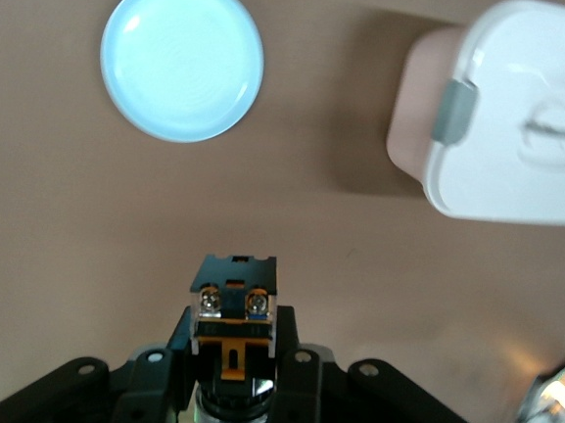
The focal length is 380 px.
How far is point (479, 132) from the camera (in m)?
0.41
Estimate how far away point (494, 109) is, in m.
0.41
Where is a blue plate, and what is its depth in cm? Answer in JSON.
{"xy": [181, 56], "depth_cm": 45.7}
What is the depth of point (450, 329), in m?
0.75
